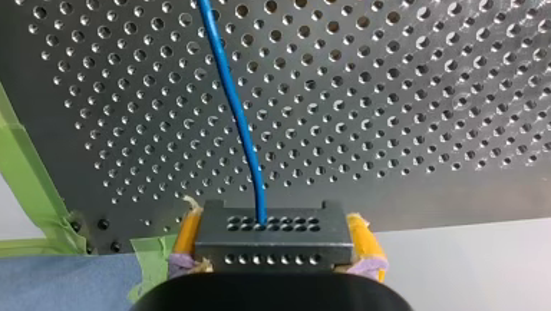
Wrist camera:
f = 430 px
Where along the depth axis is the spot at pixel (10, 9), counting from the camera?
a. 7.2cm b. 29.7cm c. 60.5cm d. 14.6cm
b
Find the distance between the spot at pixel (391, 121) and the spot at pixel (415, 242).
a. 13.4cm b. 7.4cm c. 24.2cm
a
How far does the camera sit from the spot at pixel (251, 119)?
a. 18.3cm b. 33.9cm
b
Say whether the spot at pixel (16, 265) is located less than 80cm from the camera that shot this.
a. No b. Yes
b
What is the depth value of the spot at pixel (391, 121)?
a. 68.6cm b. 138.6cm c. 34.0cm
c
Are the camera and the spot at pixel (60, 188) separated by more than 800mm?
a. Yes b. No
b
